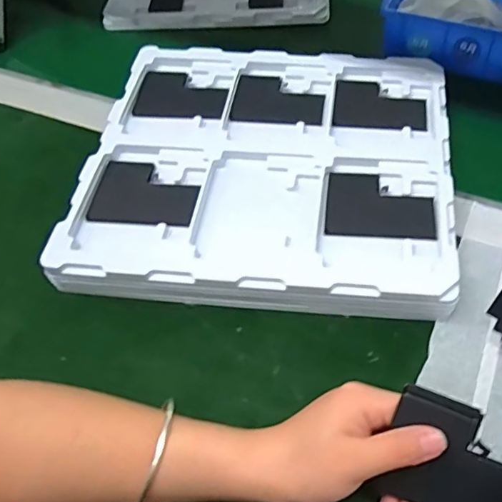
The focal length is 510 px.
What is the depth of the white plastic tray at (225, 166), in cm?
46.9
